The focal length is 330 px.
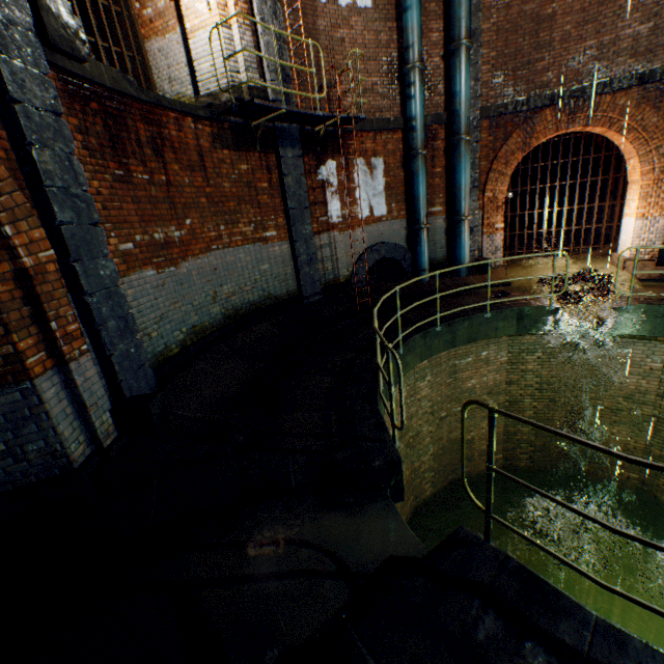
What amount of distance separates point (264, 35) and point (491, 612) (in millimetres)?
9865

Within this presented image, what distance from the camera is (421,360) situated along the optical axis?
24.1 ft

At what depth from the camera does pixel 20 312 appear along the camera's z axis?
3.21m

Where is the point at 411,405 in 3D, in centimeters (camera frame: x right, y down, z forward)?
(190, 175, 796)

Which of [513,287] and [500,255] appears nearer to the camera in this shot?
[513,287]

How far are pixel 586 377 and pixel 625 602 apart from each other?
7.15 meters

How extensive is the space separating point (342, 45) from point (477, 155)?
4.70 metres

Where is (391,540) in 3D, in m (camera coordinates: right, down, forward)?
(0.58, 2.03, 3.24)

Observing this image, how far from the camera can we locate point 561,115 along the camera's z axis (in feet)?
29.8

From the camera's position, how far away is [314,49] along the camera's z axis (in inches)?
319

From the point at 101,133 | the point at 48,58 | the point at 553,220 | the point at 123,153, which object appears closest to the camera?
the point at 48,58

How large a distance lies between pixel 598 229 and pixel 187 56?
16.4 m

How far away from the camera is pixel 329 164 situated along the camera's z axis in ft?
29.3

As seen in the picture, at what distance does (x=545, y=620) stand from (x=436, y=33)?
12.1m

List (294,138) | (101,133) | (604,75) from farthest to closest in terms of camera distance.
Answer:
(604,75), (294,138), (101,133)

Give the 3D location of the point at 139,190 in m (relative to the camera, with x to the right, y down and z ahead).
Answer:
(-3.00, -2.20, 5.17)

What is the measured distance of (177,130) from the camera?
233 inches

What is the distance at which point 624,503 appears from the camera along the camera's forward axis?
885 cm

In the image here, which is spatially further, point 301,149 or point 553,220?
point 553,220

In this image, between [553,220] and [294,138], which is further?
[553,220]

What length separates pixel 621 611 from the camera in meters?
9.78

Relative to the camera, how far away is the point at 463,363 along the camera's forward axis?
8516 millimetres

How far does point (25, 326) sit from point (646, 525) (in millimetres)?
13350
